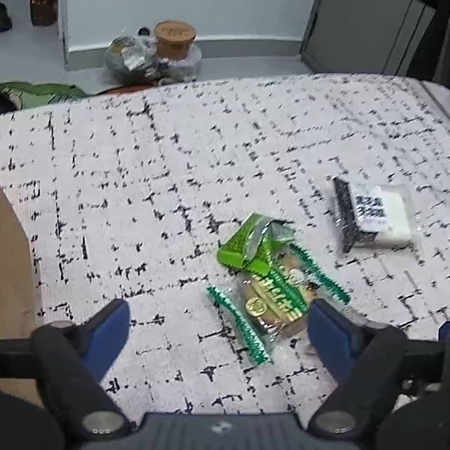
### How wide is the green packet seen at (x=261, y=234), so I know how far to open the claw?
About 1.8 inches

